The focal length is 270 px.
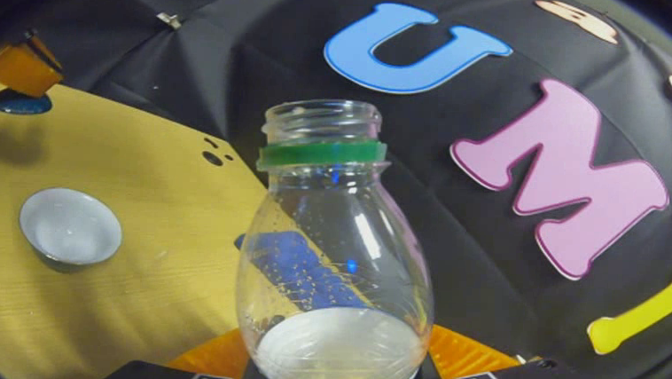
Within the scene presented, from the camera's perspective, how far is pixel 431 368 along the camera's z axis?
7.5 cm

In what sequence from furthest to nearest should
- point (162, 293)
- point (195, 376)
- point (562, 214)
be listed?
point (562, 214)
point (162, 293)
point (195, 376)

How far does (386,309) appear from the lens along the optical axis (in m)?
0.073

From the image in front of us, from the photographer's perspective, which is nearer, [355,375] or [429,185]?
[355,375]

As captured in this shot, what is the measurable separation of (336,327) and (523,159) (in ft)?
1.451

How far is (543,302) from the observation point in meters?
0.352

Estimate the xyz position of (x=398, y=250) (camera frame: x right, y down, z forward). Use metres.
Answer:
(0.019, 0.021, 0.078)

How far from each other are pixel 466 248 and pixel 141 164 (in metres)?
0.528

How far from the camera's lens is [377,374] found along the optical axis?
0.225ft

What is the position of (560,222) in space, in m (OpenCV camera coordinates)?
(0.404, 0.042, 0.344)

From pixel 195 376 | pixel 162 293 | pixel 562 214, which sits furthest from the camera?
pixel 562 214

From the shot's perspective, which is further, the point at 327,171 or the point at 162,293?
the point at 162,293

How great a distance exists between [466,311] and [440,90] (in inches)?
18.30

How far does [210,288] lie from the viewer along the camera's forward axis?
22.5 cm

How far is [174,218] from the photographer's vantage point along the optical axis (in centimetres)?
26.4

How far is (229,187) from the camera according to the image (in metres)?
0.437

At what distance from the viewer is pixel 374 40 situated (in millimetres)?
408

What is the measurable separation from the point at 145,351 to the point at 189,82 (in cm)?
60.2

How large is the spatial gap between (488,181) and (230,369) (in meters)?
0.439

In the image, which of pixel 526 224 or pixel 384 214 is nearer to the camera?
pixel 384 214

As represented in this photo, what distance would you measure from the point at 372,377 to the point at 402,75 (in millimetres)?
465

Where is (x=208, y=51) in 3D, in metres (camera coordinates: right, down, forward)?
(-0.274, -0.365, 0.451)

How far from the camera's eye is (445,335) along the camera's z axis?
0.103 metres
